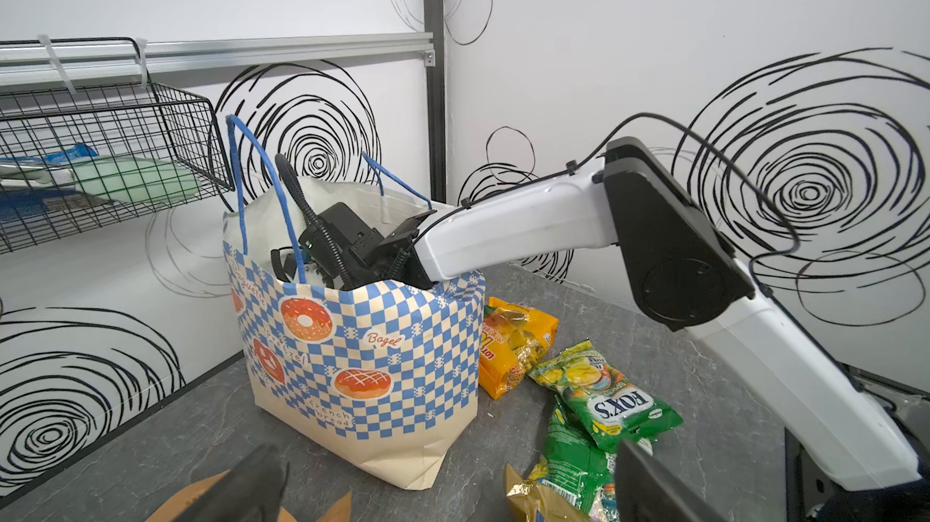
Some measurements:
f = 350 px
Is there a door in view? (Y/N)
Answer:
N
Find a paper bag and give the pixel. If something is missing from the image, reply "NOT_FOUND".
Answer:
(364, 367)
